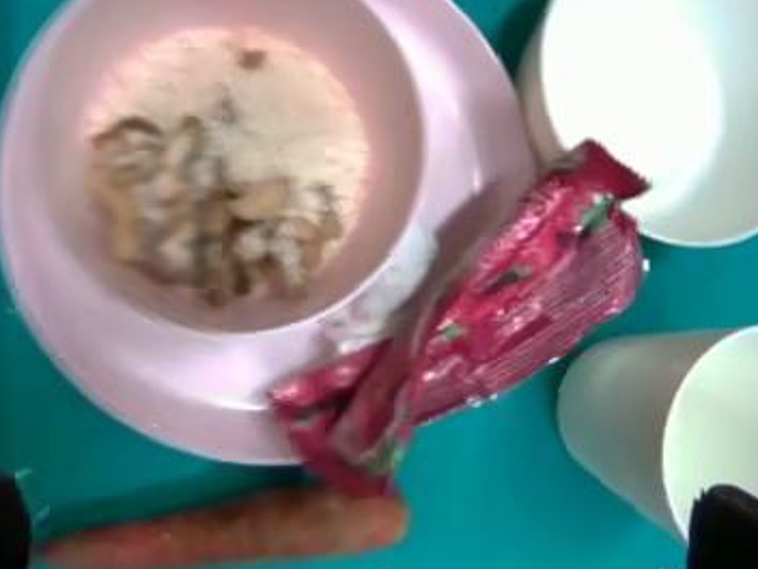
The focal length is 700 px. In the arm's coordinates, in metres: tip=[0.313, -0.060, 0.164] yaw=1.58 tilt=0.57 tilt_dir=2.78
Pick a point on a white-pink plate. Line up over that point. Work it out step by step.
White-pink plate: at (179, 382)
Spot straight below the gripper: (259, 391)
Gap right in the image ~ -0.027 m
Gap up in the image ~ 0.003 m
Image right, in the arm's axes = (cos(yaw), sin(yaw)) = (cos(1.58), sin(1.58)) = (-0.009, 1.000)
Image up, in the arm's axes = (-sin(yaw), cos(yaw)) = (-1.000, -0.009)
Move = gap right * image right + gap up * image up = -0.027 * (-0.009, 1.000) + 0.003 * (-1.000, -0.009) = (-0.003, -0.027) m
Target = tip + move = (0.313, -0.060) + (-0.003, -0.027) = (0.310, -0.087) m
Distance to move = sqrt((-0.003)**2 + (-0.027)**2) = 0.027 m
Lined up before the move (within 0.02 m)? 0.027 >= 0.02, so no
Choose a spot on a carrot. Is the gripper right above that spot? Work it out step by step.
Carrot: at (296, 522)
Spot straight below the gripper: (259, 391)
Gap right in the image ~ 0.013 m
Gap up in the image ~ -0.043 m
Image right, in the arm's axes = (cos(yaw), sin(yaw)) = (cos(1.58), sin(1.58)) = (-0.009, 1.000)
Image up, in the arm's axes = (-sin(yaw), cos(yaw)) = (-1.000, -0.009)
Move = gap right * image right + gap up * image up = 0.013 * (-0.009, 1.000) + (-0.043) * (-1.000, -0.009) = (0.043, 0.013) m
Target = tip + move = (0.313, -0.060) + (0.043, 0.013) = (0.356, -0.047) m
Distance to move = sqrt(0.043**2 + 0.013**2) = 0.045 m
Lined up (within 0.02 m)? 0.045 >= 0.02, so no
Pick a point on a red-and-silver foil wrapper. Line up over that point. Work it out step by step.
Red-and-silver foil wrapper: at (548, 283)
Spot straight below the gripper: (259, 391)
Gap right in the image ~ 0.081 m
Gap up in the image ~ 0.036 m
Image right, in the arm's axes = (cos(yaw), sin(yaw)) = (cos(1.58), sin(1.58)) = (-0.009, 1.000)
Image up, in the arm's axes = (-sin(yaw), cos(yaw)) = (-1.000, -0.009)
Move = gap right * image right + gap up * image up = 0.081 * (-0.009, 1.000) + 0.036 * (-1.000, -0.009) = (-0.037, 0.081) m
Target = tip + move = (0.313, -0.060) + (-0.037, 0.081) = (0.276, 0.021) m
Distance to move = sqrt((-0.037)**2 + 0.081**2) = 0.089 m
Lined up before the move (within 0.02 m)? 0.089 >= 0.02, so no
